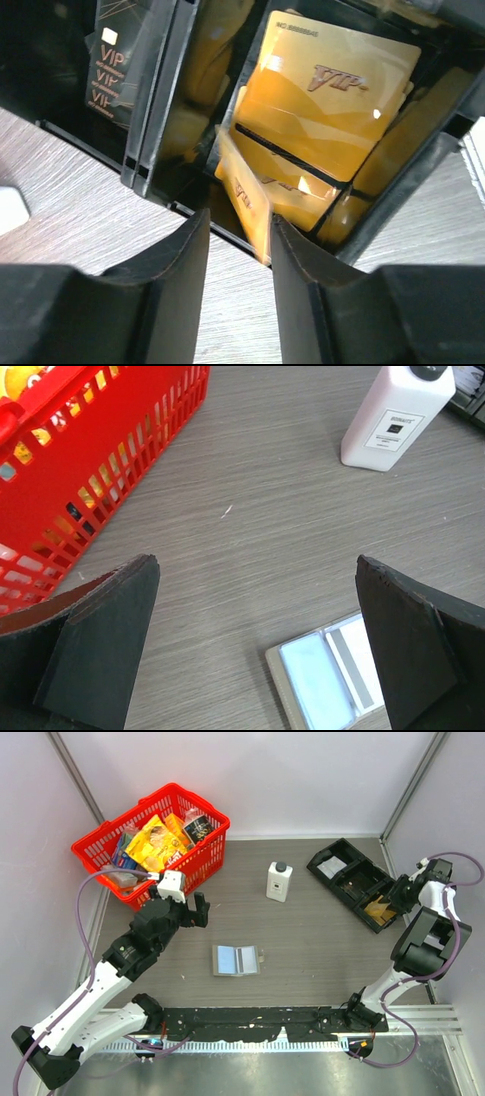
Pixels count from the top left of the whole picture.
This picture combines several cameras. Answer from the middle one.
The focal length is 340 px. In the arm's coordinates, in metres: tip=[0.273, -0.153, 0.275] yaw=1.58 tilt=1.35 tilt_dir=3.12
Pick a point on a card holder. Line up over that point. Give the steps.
Card holder: at (291, 689)
Spot straight below the gripper: (228, 643)
Offset right in the picture ≈ 0.063 m
Offset up in the picture ≈ -0.047 m
Picture right, in the arm's axes = (cos(yaw), sin(yaw)) = (cos(1.58), sin(1.58)) = (-0.009, 1.000)
Picture up, in the arm's axes = (-sin(yaw), cos(yaw)) = (-1.000, -0.009)
Move = offset right * picture right + offset up * picture up = 0.063 * (-0.009, 1.000) + (-0.047) * (-1.000, -0.009) = (0.046, 0.063) m
Target = tip + move = (0.273, -0.153) + (0.046, 0.063) = (0.319, -0.090) m
Distance to move = sqrt(0.046^2 + 0.063^2) = 0.078 m
Lined up before moving (within 0.02 m)? 0.078 >= 0.02, so no
